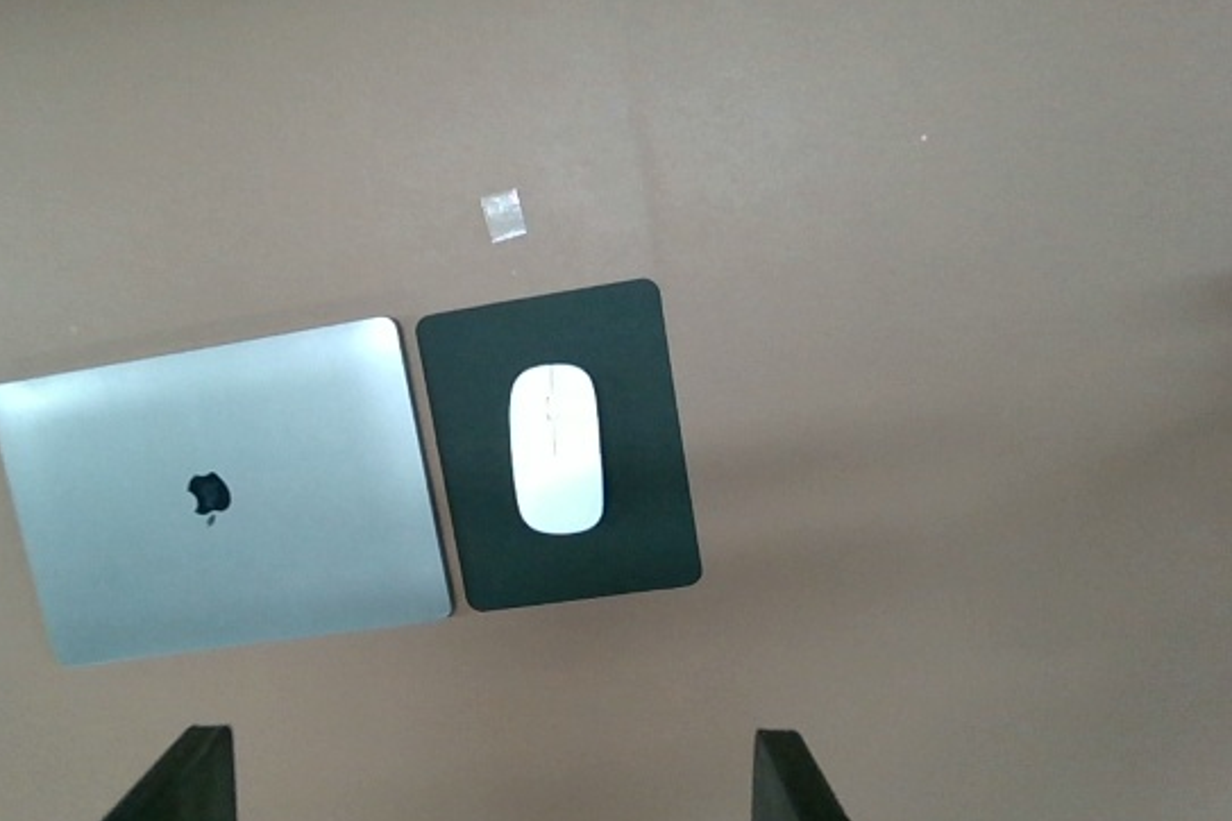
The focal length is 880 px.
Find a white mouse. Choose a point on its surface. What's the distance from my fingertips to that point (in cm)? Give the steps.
Where the fingertips would meet: at (496, 750), depth ≈ 16.4 cm
White mouse: at (554, 450), depth ≈ 57.4 cm
Forward = object depth - fingertip depth = 57.4 - 16.4 = 41.0 cm
Right of the fingertips ≈ 1.2 cm
Down from the fingertips ≈ -4.1 cm
Straight-line distance = √(forward² + right² + down²) = √(41.0² + 1.2² + (-4.1)²) = 41.2 cm
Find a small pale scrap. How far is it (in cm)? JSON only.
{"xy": [502, 212], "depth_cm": 56.9}
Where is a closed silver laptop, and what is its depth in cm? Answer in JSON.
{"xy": [214, 491], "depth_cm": 61.1}
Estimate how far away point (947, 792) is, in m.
0.60
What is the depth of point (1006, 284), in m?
0.54
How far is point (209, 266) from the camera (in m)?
0.60
